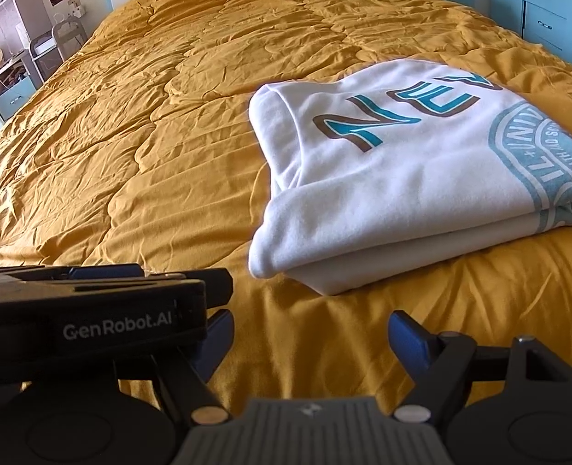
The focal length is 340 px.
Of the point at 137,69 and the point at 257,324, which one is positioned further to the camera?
the point at 137,69

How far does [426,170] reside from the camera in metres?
0.190

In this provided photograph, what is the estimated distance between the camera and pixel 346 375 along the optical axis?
0.535ft

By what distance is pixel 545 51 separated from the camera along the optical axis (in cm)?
43.7

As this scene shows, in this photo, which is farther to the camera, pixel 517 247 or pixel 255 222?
pixel 255 222

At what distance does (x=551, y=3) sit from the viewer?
1.016 m

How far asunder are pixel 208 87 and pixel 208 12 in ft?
3.344

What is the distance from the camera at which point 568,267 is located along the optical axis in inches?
5.93

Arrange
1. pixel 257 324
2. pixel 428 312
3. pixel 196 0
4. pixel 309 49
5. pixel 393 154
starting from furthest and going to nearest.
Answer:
pixel 196 0, pixel 309 49, pixel 393 154, pixel 257 324, pixel 428 312

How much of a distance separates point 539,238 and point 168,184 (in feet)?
0.974

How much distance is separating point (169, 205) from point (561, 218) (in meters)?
0.300

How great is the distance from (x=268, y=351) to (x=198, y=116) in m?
0.365

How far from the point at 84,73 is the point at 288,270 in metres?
1.296

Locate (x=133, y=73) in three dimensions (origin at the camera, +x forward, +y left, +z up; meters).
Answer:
(0.730, 0.383, 0.389)

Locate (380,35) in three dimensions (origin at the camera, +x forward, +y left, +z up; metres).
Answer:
(0.553, -0.169, 0.368)

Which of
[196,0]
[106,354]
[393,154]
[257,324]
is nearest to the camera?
[106,354]

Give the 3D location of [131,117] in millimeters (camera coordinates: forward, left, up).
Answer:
(528, 267, 195)

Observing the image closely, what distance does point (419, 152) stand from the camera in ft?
0.723

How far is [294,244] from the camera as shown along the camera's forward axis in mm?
179

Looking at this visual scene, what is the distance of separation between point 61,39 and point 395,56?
1.837 m

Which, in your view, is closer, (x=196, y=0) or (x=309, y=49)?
(x=309, y=49)

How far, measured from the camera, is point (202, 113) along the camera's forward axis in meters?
0.452

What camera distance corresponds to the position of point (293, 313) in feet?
0.607
